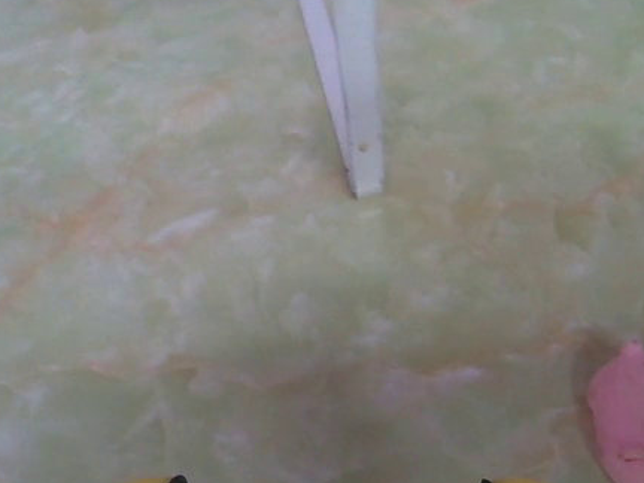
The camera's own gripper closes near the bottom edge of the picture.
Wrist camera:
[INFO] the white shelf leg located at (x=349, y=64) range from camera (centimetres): 17.2
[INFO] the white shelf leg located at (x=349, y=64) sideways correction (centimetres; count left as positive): -0.3
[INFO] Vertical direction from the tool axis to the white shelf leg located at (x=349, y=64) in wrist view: up
